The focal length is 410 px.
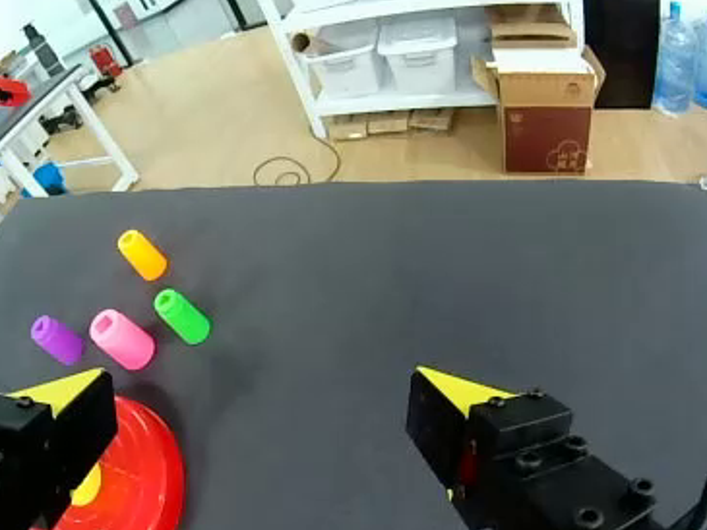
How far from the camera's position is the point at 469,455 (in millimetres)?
81

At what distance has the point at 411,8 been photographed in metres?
1.24

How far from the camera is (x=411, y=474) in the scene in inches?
9.56

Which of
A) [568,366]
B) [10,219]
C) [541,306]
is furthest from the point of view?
[10,219]

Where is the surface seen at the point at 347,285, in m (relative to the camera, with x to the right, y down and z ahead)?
(-0.005, 0.017, 0.348)

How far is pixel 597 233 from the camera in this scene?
1.022 ft

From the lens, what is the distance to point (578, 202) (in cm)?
33.5

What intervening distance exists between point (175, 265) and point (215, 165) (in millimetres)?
1695

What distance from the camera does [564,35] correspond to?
3.686 ft

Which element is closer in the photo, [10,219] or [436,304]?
[436,304]

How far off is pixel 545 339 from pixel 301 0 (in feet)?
4.99

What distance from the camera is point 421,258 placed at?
34.5cm

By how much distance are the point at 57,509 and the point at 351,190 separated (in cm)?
38.5

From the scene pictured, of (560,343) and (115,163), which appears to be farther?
(115,163)

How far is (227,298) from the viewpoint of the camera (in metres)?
0.37

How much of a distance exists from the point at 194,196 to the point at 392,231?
0.860 ft

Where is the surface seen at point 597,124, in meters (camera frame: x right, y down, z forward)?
(1.084, -0.562, 1.469)

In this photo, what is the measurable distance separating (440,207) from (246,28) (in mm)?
3893

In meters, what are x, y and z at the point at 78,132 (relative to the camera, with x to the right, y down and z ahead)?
(-2.353, -1.146, 2.837)

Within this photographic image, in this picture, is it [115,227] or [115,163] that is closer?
[115,227]

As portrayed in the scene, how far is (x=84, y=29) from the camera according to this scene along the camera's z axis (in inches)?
136.29

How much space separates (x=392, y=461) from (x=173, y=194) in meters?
0.42

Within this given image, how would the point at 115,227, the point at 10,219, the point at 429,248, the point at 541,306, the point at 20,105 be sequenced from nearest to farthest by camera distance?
the point at 541,306 < the point at 429,248 < the point at 115,227 < the point at 10,219 < the point at 20,105
